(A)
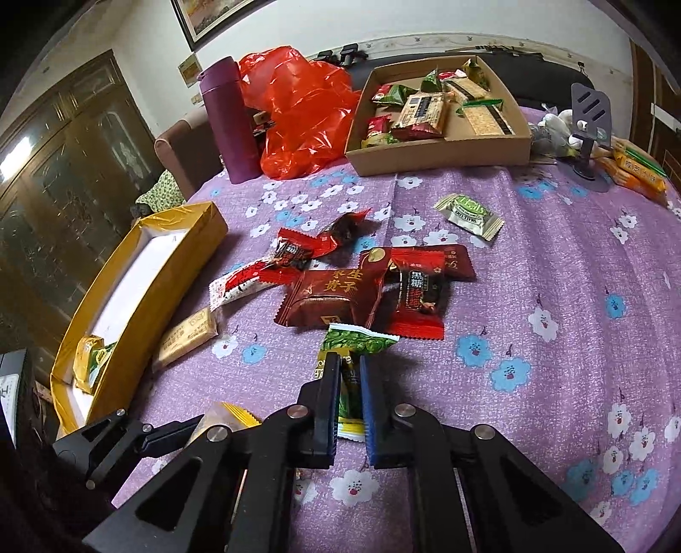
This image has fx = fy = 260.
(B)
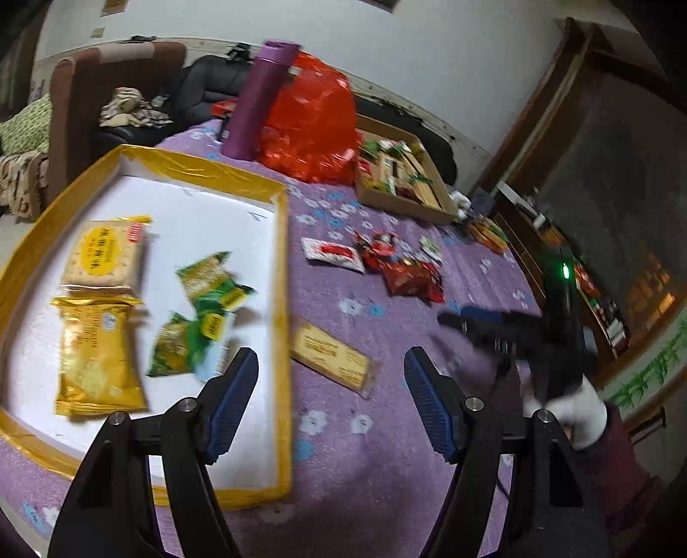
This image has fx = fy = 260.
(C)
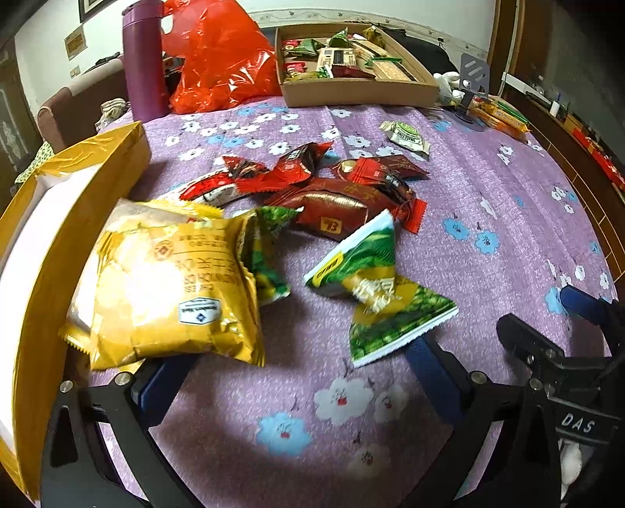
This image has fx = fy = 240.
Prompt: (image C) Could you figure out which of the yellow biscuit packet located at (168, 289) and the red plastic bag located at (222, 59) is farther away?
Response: red plastic bag

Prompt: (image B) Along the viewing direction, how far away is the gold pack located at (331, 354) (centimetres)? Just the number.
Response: 21.5

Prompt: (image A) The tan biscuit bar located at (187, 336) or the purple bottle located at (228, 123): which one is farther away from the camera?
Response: purple bottle

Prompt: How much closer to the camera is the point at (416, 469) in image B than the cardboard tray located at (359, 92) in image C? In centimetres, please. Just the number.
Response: 5.9

